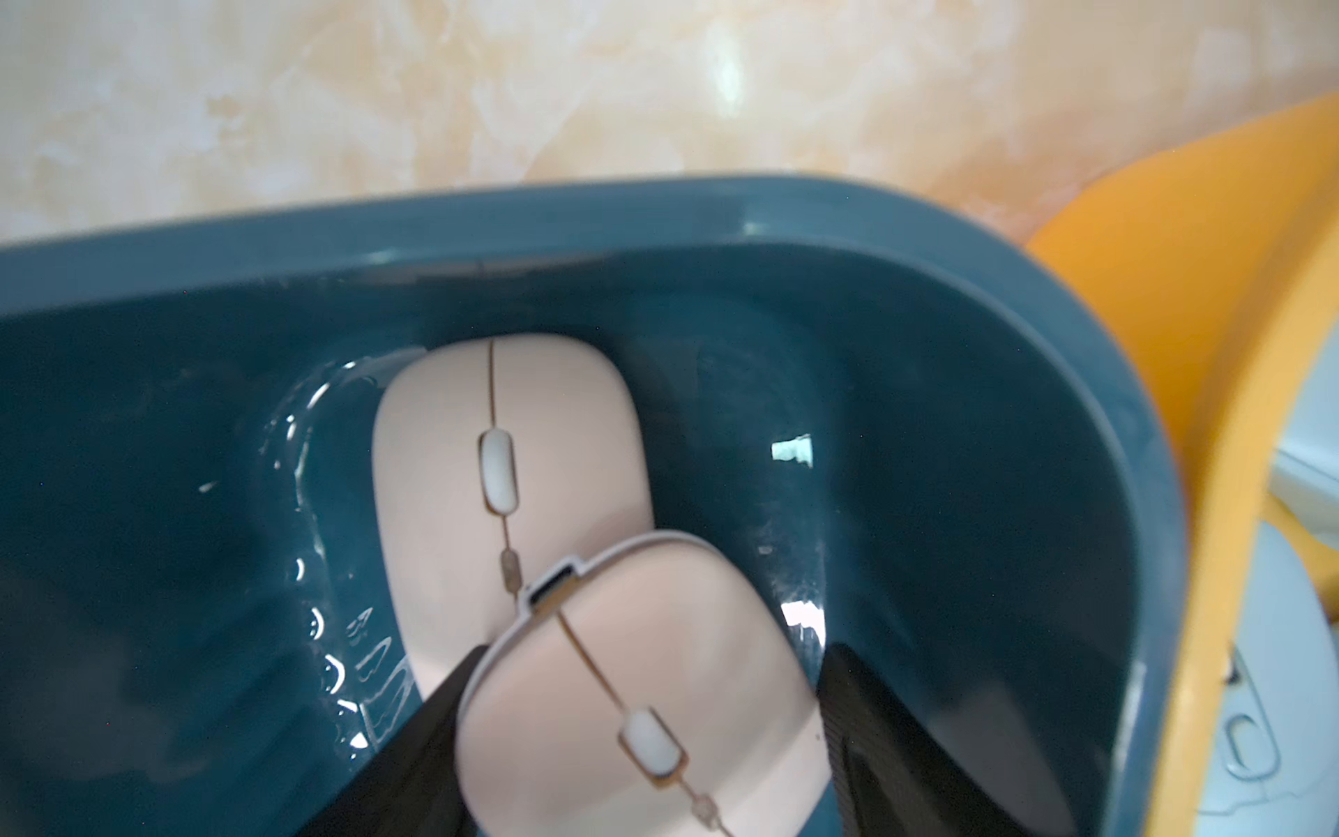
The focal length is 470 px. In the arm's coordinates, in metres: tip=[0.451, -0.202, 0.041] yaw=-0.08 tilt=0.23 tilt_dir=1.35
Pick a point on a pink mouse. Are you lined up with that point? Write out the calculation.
Pink mouse: pixel (653, 731)
Where the gripper would land: (664, 674)
Offset right in the image ≈ -0.003 m
Offset up in the image ≈ 0.005 m (as if seen from straight overhead; perspective puts the point's pixel below the landing spot)
Image right, in the arm's axes = (cos(yaw), sin(yaw)) = (cos(-0.08), sin(-0.08)) = (0.997, -0.080)
Image up, in the arm's axes = (-sin(yaw), cos(yaw)) = (0.080, 0.997)
Move = offset right × image right + offset up × image up = -0.003 × (0.997, -0.080) + 0.005 × (0.080, 0.997) = (-0.003, 0.005) m
New position = tip + move = (0.451, -0.202) + (-0.003, 0.005) = (0.448, -0.197) m
Distance to move = √((-0.003)² + 0.005²) = 0.006 m
Lined up (within 0.02 m)? 0.006 < 0.02, so yes
